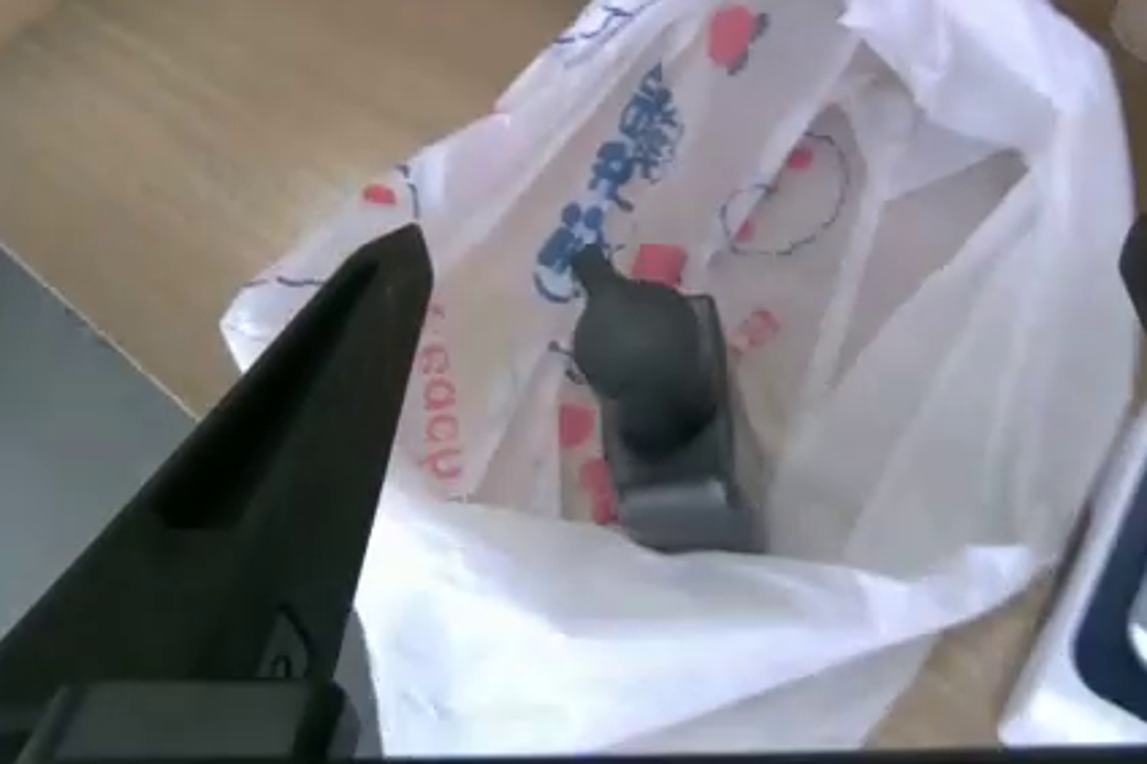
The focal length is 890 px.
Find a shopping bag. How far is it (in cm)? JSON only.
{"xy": [809, 123], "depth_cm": 39.5}
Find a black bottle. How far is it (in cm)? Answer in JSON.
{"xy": [646, 337], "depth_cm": 21.4}
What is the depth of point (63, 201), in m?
0.472
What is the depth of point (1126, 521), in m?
0.243
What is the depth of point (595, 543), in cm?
24.4
